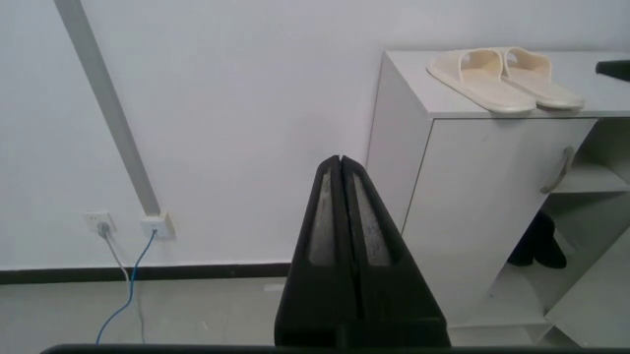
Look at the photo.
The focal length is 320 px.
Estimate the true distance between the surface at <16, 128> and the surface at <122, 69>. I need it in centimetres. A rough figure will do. 29
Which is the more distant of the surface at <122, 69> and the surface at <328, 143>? surface at <328, 143>
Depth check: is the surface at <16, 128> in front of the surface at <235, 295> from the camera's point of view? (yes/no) Yes
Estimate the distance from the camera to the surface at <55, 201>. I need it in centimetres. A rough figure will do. 80
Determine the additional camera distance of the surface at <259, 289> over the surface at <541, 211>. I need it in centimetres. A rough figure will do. 17
